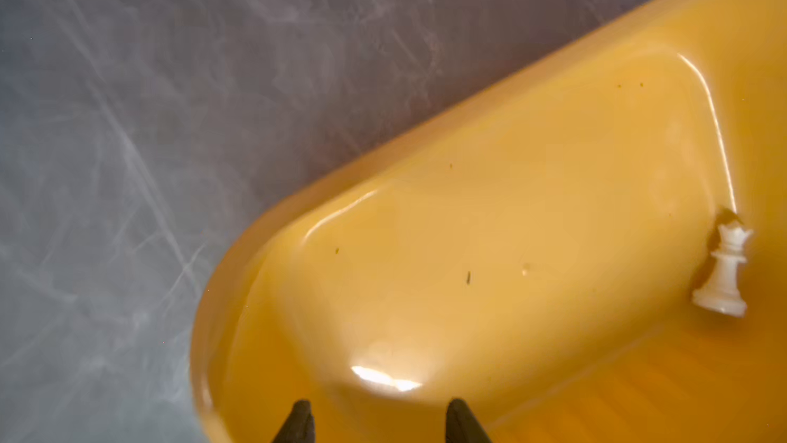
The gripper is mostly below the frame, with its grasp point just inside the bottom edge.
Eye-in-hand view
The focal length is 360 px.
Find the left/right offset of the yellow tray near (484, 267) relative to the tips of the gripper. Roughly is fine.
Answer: right by 2 in
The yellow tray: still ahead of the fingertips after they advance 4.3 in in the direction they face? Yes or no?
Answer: no
